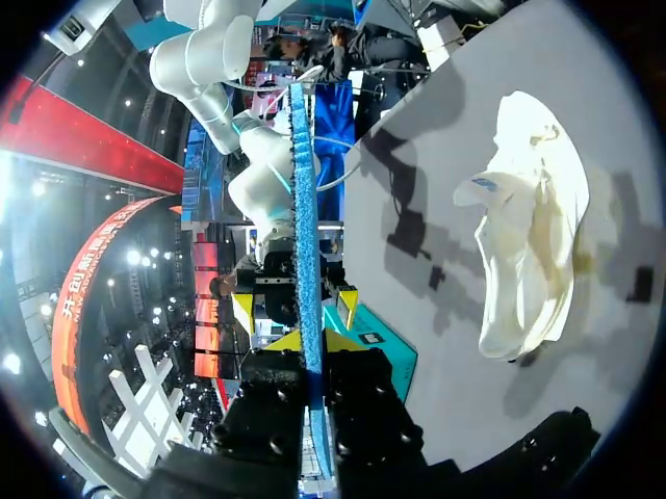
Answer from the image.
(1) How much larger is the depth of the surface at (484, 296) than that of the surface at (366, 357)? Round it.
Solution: 0.18 metres.
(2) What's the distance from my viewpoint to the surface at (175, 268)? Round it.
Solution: 4.90 metres.
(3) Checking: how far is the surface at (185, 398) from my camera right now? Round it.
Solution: 4.44 metres.
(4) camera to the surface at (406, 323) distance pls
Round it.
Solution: 0.48 metres.
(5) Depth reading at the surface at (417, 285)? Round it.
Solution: 0.45 metres.
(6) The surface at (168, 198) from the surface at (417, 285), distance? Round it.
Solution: 5.77 metres.
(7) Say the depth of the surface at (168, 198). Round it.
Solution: 4.30 metres.
